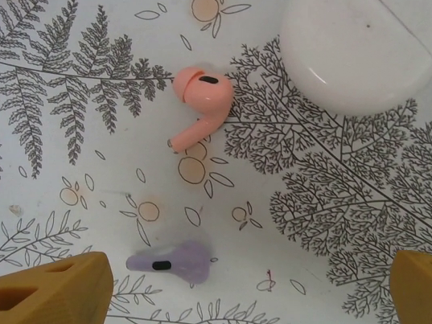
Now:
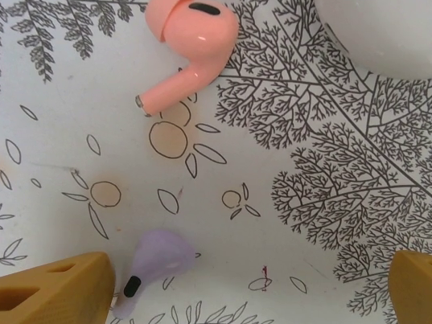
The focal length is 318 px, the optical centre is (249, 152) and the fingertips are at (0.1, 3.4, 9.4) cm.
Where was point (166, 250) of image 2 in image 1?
[191, 255]
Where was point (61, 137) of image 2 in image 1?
[120, 171]
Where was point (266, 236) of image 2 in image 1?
[268, 244]
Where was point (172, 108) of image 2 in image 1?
[193, 147]
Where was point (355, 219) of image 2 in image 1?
[340, 229]
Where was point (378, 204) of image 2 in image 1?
[358, 217]
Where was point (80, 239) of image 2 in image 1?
[131, 246]
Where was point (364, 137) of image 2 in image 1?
[339, 162]
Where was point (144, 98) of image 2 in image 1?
[173, 141]
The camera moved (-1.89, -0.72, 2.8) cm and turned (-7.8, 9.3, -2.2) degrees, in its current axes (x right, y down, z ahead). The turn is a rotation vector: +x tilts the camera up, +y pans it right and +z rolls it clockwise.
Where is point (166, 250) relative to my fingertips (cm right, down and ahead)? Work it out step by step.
Match in image 1: (191, 255)
Lens distortion: small
Corrected for the turn = (191, 255) rotated by (7.8, -9.3, 2.2) degrees = (135, 209)
Parallax in y = 209 - 250 = -41 px
Pixels from centre = 209 - 152 = 57 px
Depth = (focal length * move down - pixels from centre * move ahead) / parallax = (318 * (-0.72) - 57 * 2.8) / (-41) = (-228.96 - 159.6) / (-41) = -388.56 / (-41) = 9.5 cm
Right of the camera = (x - centre x) * depth / focal length = (166 - 249) * 9.5 / 318 = -2.5 cm
Down from the camera = (y - centre y) * depth / focal length = (250 - 152) * 9.5 / 318 = 2.9 cm
Offset = (right, down, depth) - fingertips = (-2.5, 2.9, 9.5) - (0.1, 3.4, 9.4) = (-2.6, -0.5, 0.1) cm
Between the fingers? maybe
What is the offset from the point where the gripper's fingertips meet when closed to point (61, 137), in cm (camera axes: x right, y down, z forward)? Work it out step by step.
Match in image 1: (120, 171)
Lens distortion: small
Corrected for the turn = (120, 171) rotated by (7.8, -9.3, 2.2) degrees = (55, 121)
Parallax in y = 121 - 137 = -16 px
Pixels from centre = 121 - 152 = -31 px
Depth = (focal length * move down - pixels from centre * move ahead) / parallax = (318 * (-0.72) - (-31) * 2.8) / (-16) = (-228.96 - (-86.8)) / (-16) = -142.16 / (-16) = 8.9 cm
Right of the camera = (x - centre x) * depth / focal length = (61 - 249) * 8.9 / 318 = -5.3 cm
Down from the camera = (y - centre y) * depth / focal length = (137 - 152) * 8.9 / 318 = -0.4 cm
Offset = (right, down, depth) - fingertips = (-5.3, -0.4, 8.9) - (0.1, 3.4, 9.4) = (-5.4, -3.8, -0.5) cm
Between the fingers? no
